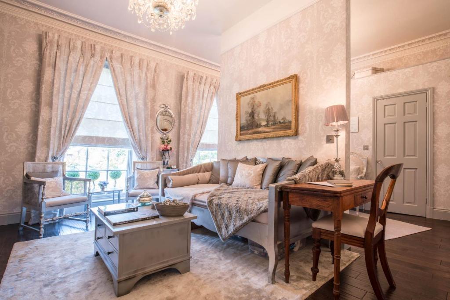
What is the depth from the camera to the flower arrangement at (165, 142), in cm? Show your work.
Edge pixels: (165, 134), (165, 151)
Physical size across the line of sight ~ 38.5 cm
Size in the image = 151 - 134 = 17 px
Focal length ~ 230 px
Depth = focal length * physical size / size in the image = 230 * 38.5 / 17 = 520.9 cm
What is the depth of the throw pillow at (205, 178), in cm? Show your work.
Edge pixels: (197, 174), (211, 173)
Physical size across the line of sight ~ 24.4 cm
Size in the image = sqrt((211 - 197)**2 + (174 - 173)**2) = 14 px
Depth = focal length * physical size / size in the image = 230 * 24.4 / 14 = 400.9 cm
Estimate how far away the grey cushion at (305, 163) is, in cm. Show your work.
Edge pixels: (297, 171), (317, 161)
Physical size across the line of sight ~ 28.3 cm
Size in the image = sqrt((317 - 297)**2 + (171 - 161)**2) = 22 px
Depth = focal length * physical size / size in the image = 230 * 28.3 / 22 = 295.9 cm
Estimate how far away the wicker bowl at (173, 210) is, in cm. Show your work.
Edge pixels: (154, 207), (188, 207)
Physical size across the line of sight ~ 32.4 cm
Size in the image = 188 - 154 = 34 px
Depth = focal length * physical size / size in the image = 230 * 32.4 / 34 = 219.2 cm
